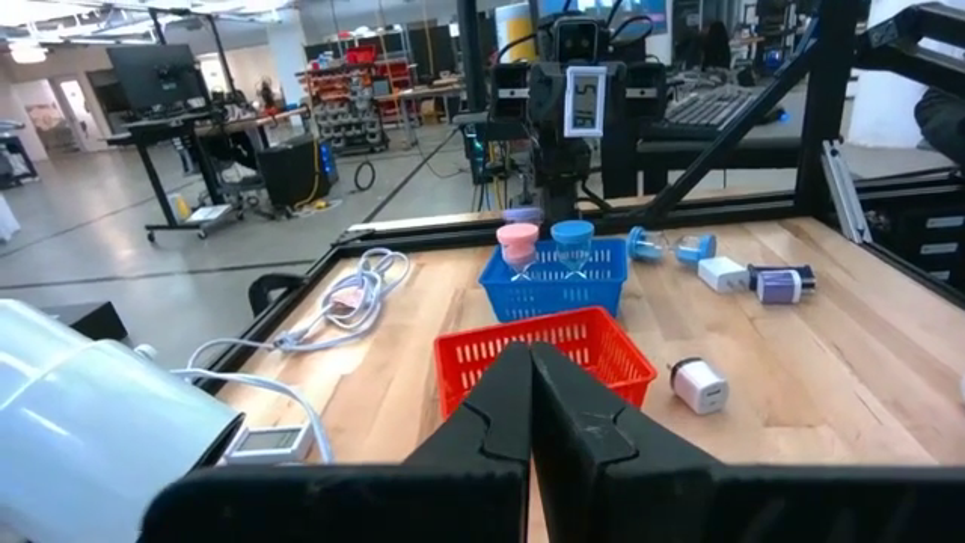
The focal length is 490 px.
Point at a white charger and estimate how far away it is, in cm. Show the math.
Position in the image: (701, 386)
Endpoints: (684, 400), (714, 368)
Apparent size = sqrt((714 - 684)^2 + (400 - 368)^2) = 44 px
Real size ≈ 3.4 cm
Depth = focal length * real size / apparent size = 490 * 3.4 / 44 = 37.9 cm
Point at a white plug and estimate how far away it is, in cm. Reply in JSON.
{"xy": [726, 276], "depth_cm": 53.0}
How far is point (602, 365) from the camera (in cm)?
42.3
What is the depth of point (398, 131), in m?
5.245
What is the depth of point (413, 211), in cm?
348.9
